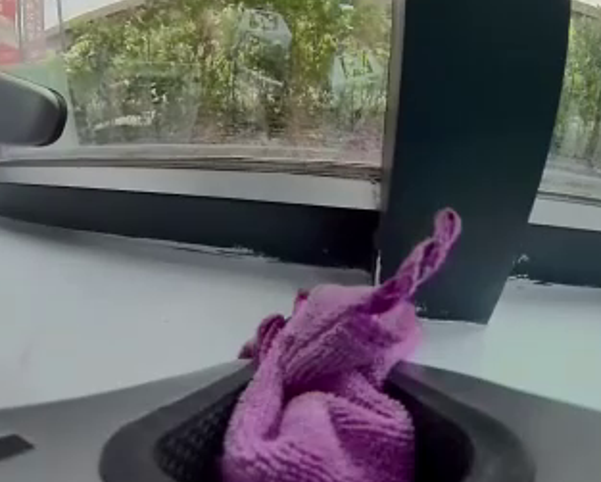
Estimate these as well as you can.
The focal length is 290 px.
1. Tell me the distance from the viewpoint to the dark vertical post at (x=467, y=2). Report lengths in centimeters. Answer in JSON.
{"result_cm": 8.4}
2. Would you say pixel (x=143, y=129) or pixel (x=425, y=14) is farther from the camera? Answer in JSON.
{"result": "pixel (x=143, y=129)"}
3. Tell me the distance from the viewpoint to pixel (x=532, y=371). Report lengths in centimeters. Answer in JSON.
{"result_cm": 12.9}
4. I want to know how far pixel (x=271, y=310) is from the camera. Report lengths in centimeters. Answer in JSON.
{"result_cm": 18.6}
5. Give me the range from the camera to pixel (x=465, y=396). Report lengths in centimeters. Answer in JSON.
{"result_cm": 6.7}
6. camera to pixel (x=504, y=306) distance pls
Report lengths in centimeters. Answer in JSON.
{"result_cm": 17.2}
